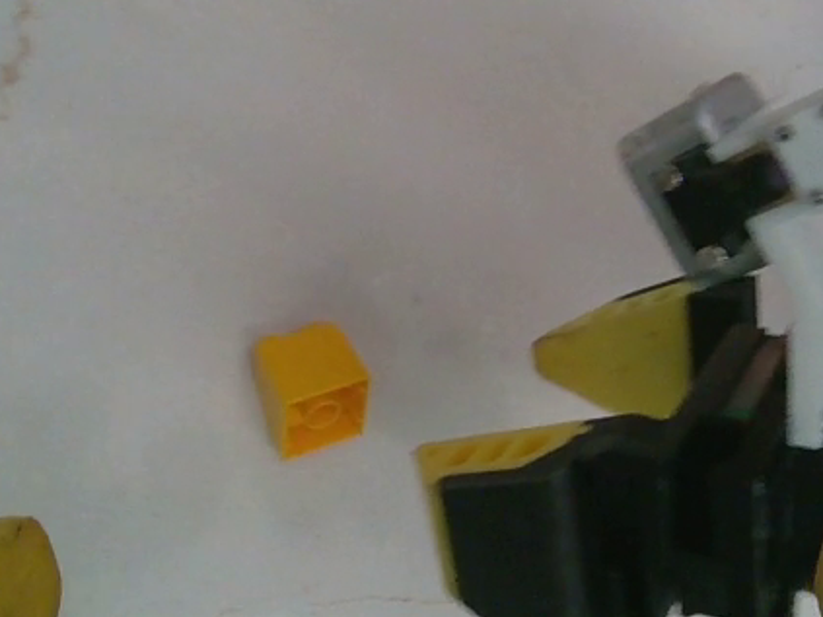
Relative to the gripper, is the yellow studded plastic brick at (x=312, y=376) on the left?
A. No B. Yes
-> B
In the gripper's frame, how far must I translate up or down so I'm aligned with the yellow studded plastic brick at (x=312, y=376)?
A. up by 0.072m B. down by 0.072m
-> B
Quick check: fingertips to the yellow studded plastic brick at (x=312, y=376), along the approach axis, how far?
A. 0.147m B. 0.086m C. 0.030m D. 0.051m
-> A
